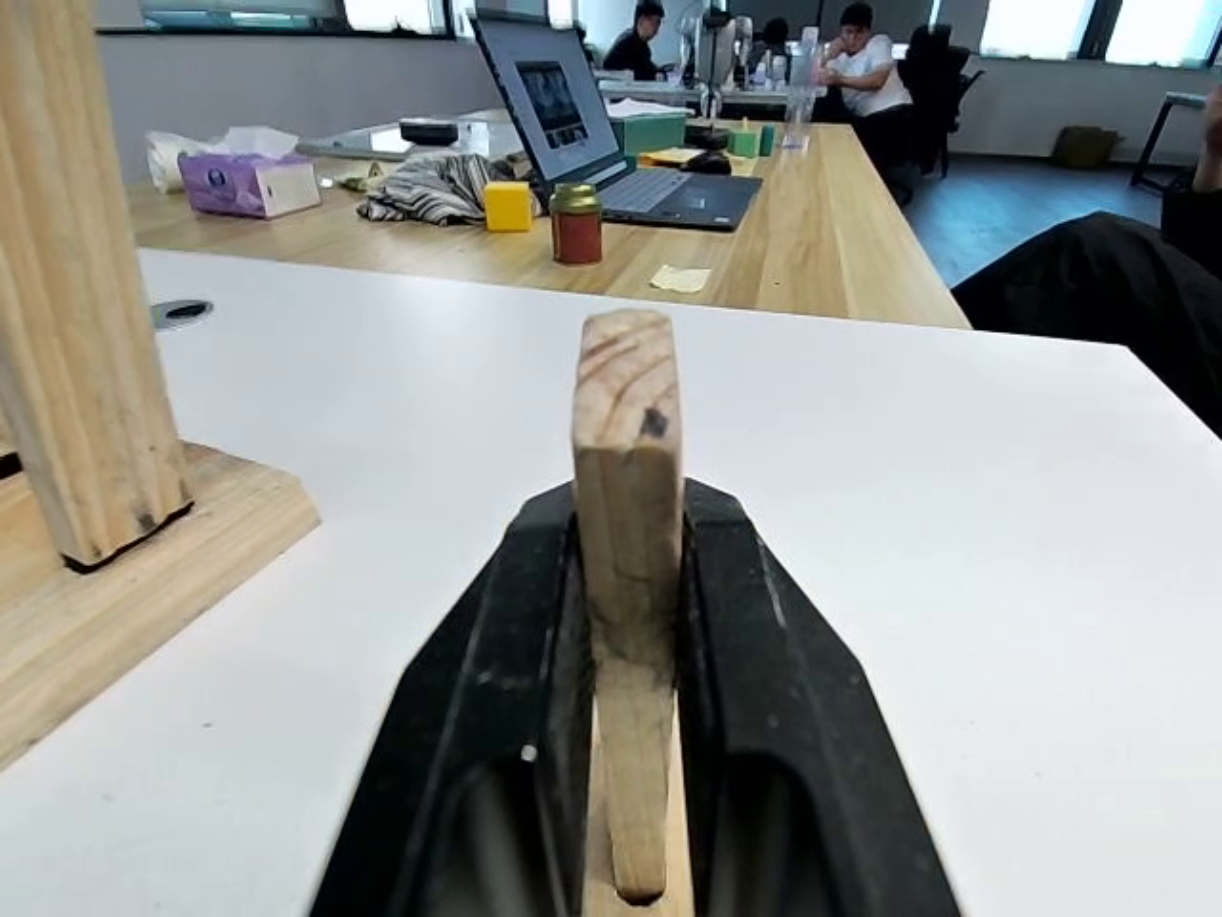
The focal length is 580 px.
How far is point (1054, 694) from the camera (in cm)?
17.8
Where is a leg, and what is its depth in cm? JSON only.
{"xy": [1110, 256], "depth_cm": 65.9}
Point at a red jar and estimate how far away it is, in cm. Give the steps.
Location: (575, 205)
Opposite edges: (552, 224), (600, 224)
Span in pixels = 600 − 552 = 48 px
True span ≈ 4.5 cm
Depth = focal length × true span ÷ span in pixels = 580 × 4.5 ÷ 48 = 54.4 cm
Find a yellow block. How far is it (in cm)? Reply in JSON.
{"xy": [506, 199], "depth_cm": 64.0}
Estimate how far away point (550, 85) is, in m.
0.797
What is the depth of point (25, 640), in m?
0.167
